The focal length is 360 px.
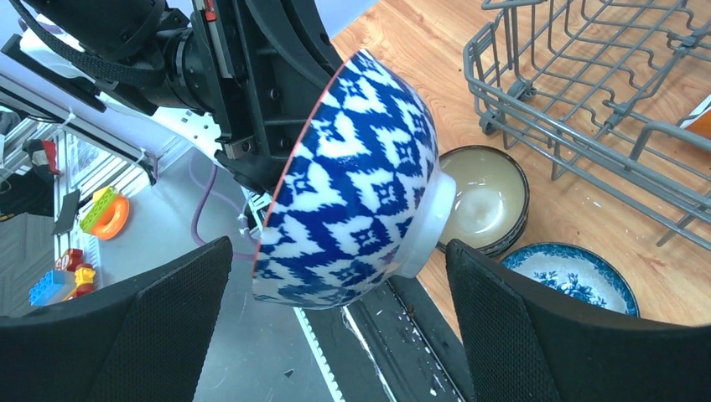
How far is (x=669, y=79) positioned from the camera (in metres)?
0.412

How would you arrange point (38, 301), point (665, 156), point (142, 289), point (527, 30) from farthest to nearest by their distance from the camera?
point (38, 301), point (527, 30), point (665, 156), point (142, 289)

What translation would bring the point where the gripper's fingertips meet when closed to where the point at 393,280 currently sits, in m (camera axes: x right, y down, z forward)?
(0.059, 0.084, 0.310)

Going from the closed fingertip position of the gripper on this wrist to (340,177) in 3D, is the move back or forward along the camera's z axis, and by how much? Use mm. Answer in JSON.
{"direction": "back", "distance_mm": 42}

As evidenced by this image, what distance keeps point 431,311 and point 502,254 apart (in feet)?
0.350

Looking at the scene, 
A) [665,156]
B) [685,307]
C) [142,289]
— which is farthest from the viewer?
[665,156]

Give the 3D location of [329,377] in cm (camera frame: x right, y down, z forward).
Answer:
(-2.8, 21.7, 43.7)

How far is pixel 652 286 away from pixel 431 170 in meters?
0.353

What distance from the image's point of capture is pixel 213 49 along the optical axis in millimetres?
194

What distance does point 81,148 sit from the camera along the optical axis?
89.6cm

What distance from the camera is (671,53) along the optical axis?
423 mm

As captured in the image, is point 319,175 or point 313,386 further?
point 313,386

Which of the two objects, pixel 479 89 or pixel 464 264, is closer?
pixel 464 264

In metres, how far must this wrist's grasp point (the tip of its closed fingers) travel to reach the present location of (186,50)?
0.168

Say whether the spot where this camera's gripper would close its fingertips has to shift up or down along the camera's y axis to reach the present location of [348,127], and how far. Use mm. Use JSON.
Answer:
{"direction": "up", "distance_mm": 41}

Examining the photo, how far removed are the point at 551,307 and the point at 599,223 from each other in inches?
14.96

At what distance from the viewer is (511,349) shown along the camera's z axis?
0.287 feet

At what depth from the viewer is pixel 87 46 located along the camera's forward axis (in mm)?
222

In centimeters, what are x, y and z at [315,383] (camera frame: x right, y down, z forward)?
(-4.5, 22.7, 44.0)

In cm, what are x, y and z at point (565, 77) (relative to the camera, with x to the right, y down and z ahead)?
(26.6, -15.1, 44.6)

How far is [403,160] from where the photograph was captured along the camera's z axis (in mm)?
116

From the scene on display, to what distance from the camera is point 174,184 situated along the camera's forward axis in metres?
0.701

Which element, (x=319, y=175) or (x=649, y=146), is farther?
(x=649, y=146)

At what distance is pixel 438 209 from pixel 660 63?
0.471 meters

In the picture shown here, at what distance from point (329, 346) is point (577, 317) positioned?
420 millimetres

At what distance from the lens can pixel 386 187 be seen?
11.3 centimetres

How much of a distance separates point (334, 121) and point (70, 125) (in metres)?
0.719
